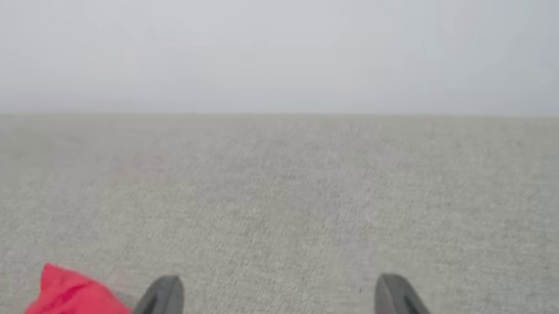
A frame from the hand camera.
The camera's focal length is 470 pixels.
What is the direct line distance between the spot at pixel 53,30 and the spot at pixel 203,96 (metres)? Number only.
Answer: 0.210
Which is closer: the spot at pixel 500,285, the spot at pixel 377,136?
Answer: spot at pixel 500,285
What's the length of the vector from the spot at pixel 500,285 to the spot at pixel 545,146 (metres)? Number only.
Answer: 0.138
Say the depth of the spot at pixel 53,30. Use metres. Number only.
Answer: 0.625
